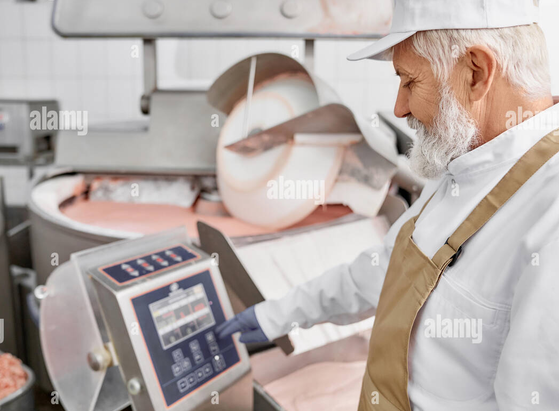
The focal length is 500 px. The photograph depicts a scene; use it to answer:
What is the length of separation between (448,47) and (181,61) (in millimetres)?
3327

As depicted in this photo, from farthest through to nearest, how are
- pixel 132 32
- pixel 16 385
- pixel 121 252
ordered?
pixel 132 32 > pixel 16 385 > pixel 121 252

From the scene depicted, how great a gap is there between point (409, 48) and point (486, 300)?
1.30ft

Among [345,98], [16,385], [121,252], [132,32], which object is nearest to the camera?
[121,252]

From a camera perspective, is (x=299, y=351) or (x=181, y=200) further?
(x=181, y=200)

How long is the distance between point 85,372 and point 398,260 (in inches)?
30.4

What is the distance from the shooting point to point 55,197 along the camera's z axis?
77.8 inches

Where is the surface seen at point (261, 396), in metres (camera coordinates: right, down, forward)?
(-0.05, 0.50, 1.30)

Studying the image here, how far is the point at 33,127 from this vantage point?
3.59 metres

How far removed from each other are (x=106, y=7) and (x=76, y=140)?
55cm

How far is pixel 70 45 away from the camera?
386 cm

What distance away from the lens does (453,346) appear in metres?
0.71

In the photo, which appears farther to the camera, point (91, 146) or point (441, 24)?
point (91, 146)

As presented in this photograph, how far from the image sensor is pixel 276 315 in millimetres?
1148

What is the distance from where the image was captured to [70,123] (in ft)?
12.3

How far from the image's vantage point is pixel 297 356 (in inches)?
57.2

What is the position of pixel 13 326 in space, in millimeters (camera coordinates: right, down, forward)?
(-1154, 526, 2193)

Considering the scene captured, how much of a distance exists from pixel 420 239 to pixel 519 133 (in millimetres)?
220

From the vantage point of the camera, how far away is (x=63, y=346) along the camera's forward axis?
1185mm

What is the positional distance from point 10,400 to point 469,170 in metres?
1.32

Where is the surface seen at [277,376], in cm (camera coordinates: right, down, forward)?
(-1, 50, 145)

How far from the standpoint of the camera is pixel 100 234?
155cm

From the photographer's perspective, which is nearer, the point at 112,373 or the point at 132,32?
the point at 112,373
